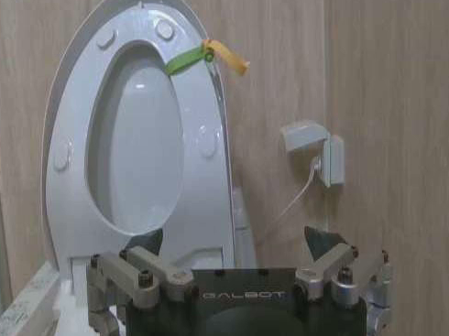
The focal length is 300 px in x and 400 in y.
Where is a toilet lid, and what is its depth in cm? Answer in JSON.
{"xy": [136, 151], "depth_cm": 64.9}
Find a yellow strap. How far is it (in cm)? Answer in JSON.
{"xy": [232, 59], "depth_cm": 58.0}
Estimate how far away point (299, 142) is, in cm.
79.1
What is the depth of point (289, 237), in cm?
91.4
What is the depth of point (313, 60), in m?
0.895
